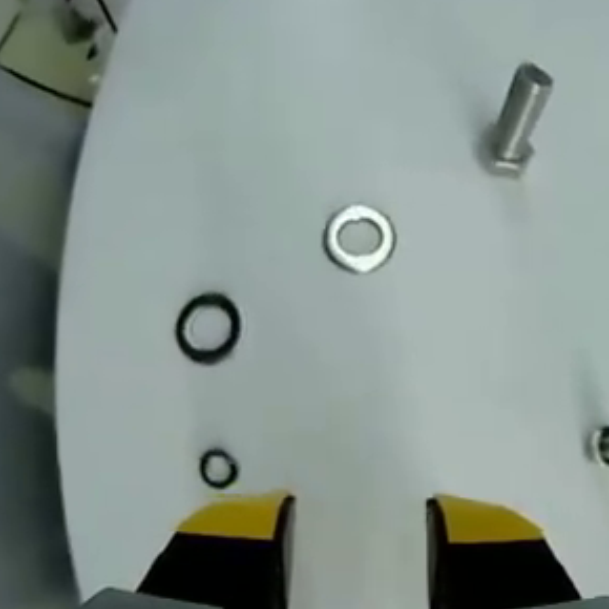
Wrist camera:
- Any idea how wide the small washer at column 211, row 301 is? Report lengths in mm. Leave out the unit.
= 33
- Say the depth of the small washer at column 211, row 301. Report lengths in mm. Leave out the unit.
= 210
